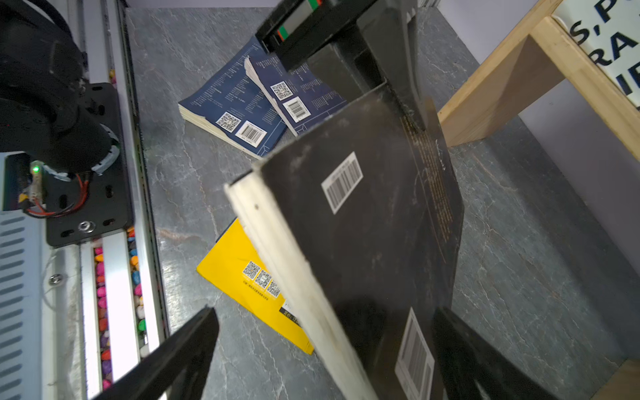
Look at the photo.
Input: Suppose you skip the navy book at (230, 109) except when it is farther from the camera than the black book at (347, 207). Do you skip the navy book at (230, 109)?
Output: no
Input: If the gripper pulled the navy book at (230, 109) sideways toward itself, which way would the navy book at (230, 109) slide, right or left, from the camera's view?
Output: right
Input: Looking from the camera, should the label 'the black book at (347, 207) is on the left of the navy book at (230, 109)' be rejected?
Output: yes
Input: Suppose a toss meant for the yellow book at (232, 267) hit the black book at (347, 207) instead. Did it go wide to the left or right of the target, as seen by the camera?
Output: right
